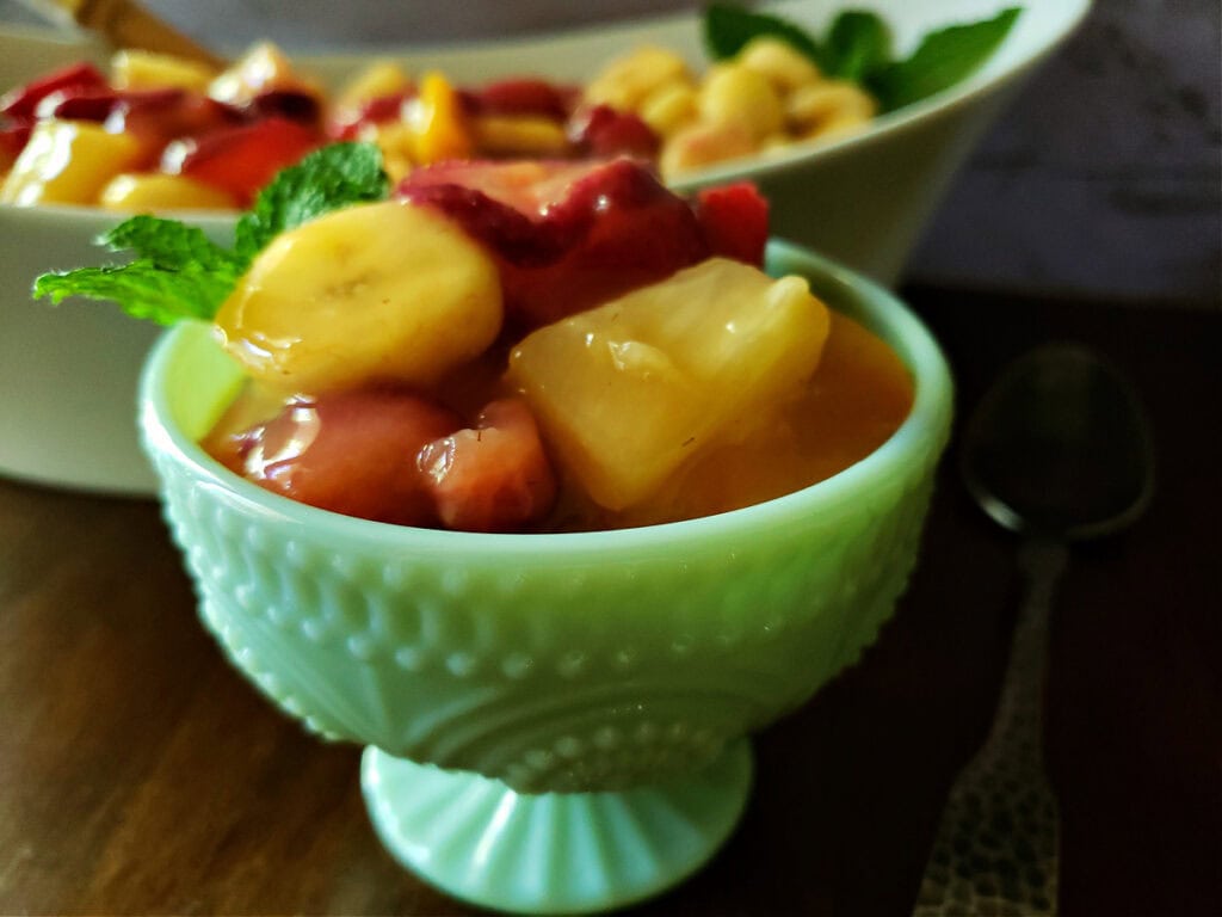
[request] closer one? the spoon bowl near (1059, 447) / the red strawberry near (347, 454)
[reply] the red strawberry
[request] Roughly how long would you say the diced fruit piece near (666, 373) is? Roughly is fine.
[reply] approx. 34 mm
[request] Quick check: width of the spoon bowl near (1059, 447)? Roughly is fine.
[reply] approx. 35 mm
